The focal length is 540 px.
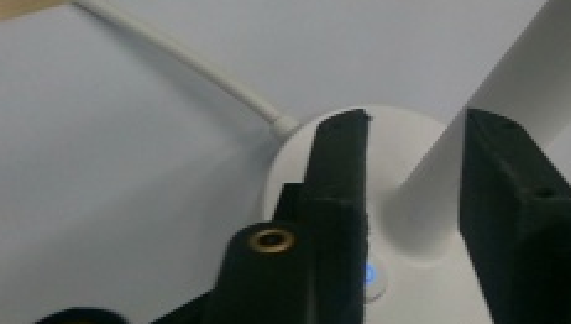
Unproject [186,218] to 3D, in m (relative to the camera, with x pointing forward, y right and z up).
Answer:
(0.193, -0.033, -0.019)

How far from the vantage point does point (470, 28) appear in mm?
291

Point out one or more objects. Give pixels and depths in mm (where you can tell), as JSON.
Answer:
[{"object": "stem", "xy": [535, 72], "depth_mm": 106}, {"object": "small blue light", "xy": [372, 275]}]

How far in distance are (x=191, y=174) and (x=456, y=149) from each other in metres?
0.109

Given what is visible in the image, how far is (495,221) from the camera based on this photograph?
8.2 centimetres

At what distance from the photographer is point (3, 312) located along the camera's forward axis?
0.546 feet

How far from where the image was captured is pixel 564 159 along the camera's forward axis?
254 millimetres

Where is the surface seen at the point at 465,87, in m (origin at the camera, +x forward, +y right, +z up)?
(0.264, 0.092, 0.038)

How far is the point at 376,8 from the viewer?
27.9cm

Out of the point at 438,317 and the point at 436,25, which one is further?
the point at 436,25

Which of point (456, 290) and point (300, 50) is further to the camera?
point (300, 50)

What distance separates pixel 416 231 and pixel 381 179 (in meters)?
0.026

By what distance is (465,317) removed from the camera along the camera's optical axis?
0.162 meters

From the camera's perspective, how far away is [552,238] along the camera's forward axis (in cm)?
7.2

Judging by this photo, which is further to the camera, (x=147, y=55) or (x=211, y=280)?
(x=147, y=55)

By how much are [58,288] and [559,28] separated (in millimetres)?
155

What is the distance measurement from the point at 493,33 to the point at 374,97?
0.103 m

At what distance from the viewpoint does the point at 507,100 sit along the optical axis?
0.310 feet
